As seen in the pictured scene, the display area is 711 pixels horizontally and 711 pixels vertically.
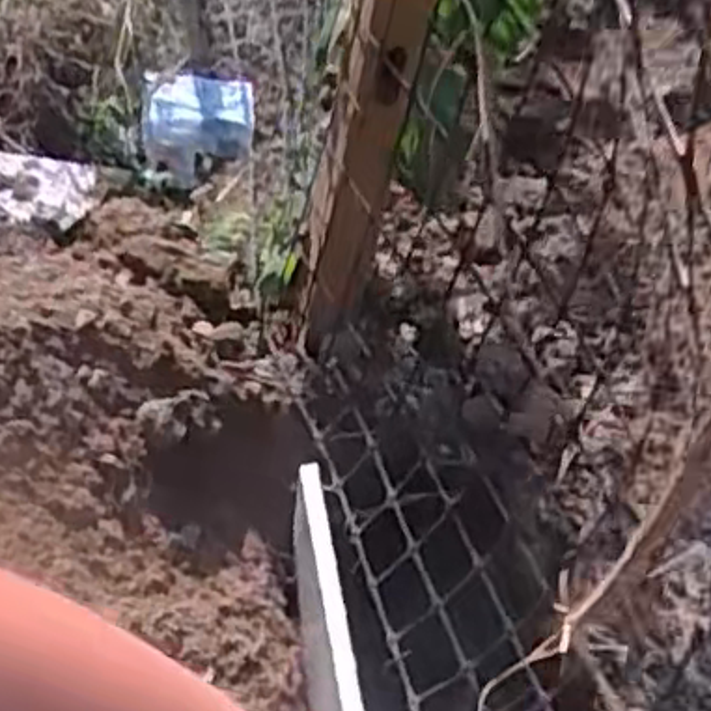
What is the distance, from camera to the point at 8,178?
77.4 centimetres

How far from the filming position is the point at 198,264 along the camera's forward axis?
70.5 centimetres

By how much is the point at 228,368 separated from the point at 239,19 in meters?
0.335

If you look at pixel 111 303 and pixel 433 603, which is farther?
pixel 111 303

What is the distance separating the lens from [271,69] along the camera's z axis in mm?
859

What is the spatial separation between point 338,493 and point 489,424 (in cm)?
9.4

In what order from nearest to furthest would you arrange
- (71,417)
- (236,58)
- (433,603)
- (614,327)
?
(433,603) → (71,417) → (614,327) → (236,58)

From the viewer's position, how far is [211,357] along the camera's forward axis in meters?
0.661

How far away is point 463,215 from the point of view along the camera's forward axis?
73.4 cm

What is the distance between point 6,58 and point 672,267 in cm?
47.6

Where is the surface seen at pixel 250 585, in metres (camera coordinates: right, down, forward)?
(-0.059, 0.129, 0.630)

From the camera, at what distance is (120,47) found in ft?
2.765

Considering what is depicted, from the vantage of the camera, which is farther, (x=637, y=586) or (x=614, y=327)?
(x=614, y=327)

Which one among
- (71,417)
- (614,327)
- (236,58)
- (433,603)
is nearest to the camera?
(433,603)

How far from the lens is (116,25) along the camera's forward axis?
843 mm

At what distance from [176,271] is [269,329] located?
2.64 inches

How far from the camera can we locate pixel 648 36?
2.874 ft

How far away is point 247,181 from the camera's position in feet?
2.561

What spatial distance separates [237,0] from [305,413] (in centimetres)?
37.8

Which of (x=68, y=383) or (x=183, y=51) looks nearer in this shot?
(x=68, y=383)

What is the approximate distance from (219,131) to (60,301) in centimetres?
22.3

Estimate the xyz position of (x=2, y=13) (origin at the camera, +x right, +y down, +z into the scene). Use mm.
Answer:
(-254, -246, 815)

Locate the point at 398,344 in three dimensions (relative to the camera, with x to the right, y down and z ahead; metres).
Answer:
(0.025, -0.006, 0.681)
